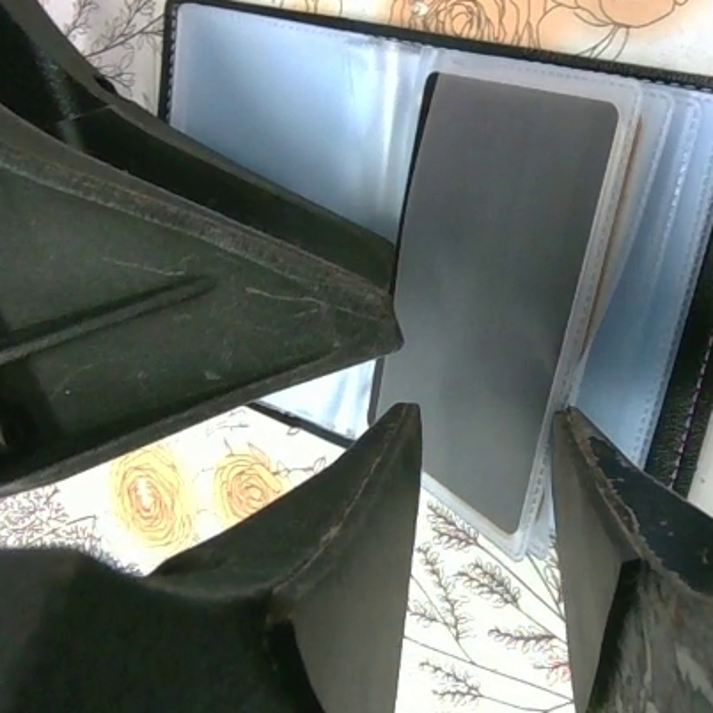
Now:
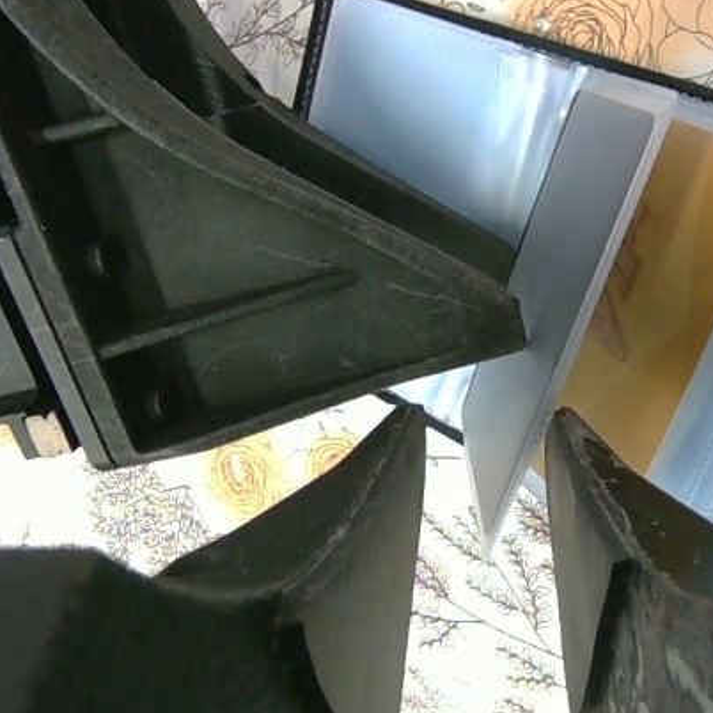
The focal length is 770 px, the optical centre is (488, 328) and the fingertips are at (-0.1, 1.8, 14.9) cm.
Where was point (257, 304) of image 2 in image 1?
[104, 319]
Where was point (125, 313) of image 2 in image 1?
out of view
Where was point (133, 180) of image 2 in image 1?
out of view
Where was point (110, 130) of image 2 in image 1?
out of view
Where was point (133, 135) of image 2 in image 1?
out of view
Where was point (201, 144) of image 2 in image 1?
[21, 149]
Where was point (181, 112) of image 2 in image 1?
[2, 115]
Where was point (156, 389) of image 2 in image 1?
out of view
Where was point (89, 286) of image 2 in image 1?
out of view
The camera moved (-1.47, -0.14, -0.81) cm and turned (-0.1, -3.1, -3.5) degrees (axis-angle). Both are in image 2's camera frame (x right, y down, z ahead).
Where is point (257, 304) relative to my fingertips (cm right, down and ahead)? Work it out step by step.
In image 1: (104, 319)
Lens distortion: small
With the camera's turn undone = (104, 319) rotated by (0.1, 3.1, 3.5) degrees = (156, 296)
Shift in x = 156 - 257 = -101 px
Pixels from centre = 156 - 488 = -332 px
Depth = (focal length · move right - pixels from centre · move ahead) / shift = (770 · (-1.47) - (-332) · (-0.81)) / (-101) = (-1131.9 - 268.92) / (-101) = -1400.82 / (-101) = 13.9 cm
Right of the camera = (x - centre x) · depth / focal length = (257 - 488) · 13.9 / 770 = -4.2 cm
Down from the camera = (y - centre y) · depth / focal length = (304 - 328) · 13.9 / 770 = -0.4 cm
Offset = (right, down, depth) - fingertips = (-4.2, -0.4, 13.9) - (-0.1, 1.8, 14.9) = (-4.1, -2.2, -1.0) cm
Between the fingers? no
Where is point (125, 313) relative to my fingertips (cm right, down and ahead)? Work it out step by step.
In image 1: out of view, so can't triangulate
Depth by eye ≈ 14.4 cm
Right of the camera = (x - centre x) · depth / focal length = (125 - 488) · 14.4 / 770 = -6.8 cm
Down from the camera = (y - centre y) · depth / focal length = (313 - 328) · 14.4 / 770 = -0.3 cm
Offset = (right, down, depth) - fingertips = (-6.8, -0.3, 14.4) - (-0.1, 1.8, 14.9) = (-6.7, -2.1, -0.5) cm
Between the fingers? no
